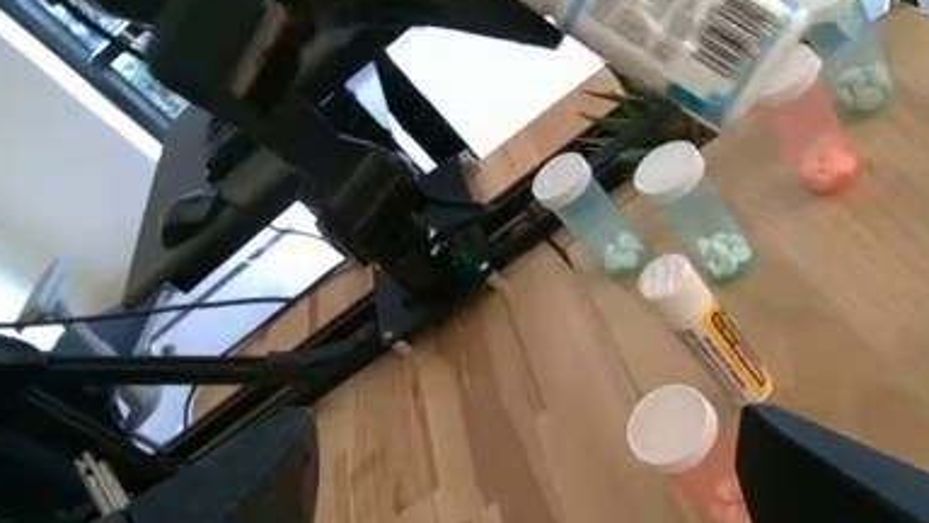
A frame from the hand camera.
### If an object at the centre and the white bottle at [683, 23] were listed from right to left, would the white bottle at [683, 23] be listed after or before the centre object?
before

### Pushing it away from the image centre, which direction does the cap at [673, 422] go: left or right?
right

